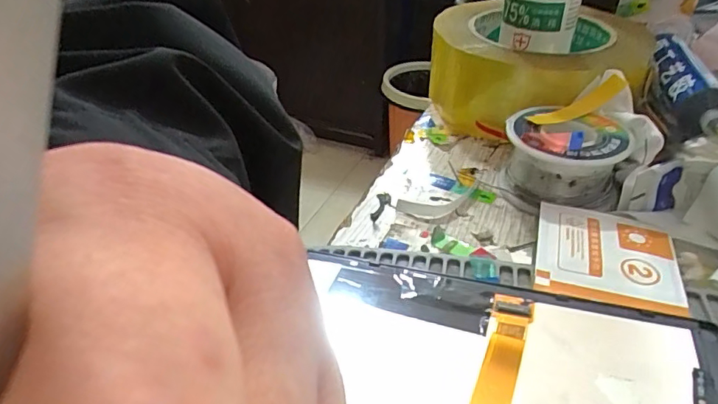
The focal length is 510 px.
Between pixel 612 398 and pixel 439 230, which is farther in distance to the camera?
pixel 439 230

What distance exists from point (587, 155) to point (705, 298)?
70 mm

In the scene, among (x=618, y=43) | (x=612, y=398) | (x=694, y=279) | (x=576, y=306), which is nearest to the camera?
(x=612, y=398)

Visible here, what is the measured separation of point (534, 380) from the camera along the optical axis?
142 millimetres

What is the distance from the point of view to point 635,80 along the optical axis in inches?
10.91

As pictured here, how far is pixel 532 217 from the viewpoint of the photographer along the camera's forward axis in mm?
231

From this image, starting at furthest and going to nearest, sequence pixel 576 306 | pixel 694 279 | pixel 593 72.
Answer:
pixel 593 72, pixel 694 279, pixel 576 306

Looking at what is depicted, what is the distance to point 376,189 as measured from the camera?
250 millimetres

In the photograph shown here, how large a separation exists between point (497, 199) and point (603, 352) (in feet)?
0.344

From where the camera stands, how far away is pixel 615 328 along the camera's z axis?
6.16 inches

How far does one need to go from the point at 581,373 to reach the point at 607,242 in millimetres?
76

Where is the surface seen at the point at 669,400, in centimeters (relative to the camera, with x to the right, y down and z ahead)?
(8.2, 5.2, 13.5)

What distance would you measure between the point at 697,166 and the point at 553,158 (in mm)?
56

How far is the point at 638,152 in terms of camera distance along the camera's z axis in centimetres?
23.6

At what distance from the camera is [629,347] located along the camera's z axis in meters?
0.150

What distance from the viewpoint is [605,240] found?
203mm

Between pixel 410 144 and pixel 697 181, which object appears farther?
pixel 410 144

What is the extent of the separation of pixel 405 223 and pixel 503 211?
0.152 feet

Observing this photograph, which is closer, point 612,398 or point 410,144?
point 612,398

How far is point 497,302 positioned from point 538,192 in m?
0.085

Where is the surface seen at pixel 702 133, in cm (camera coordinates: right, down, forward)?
(16.3, -3.2, 24.3)

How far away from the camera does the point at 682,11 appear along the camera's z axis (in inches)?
13.17

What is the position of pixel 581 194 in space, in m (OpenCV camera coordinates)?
(0.099, -0.003, 0.228)
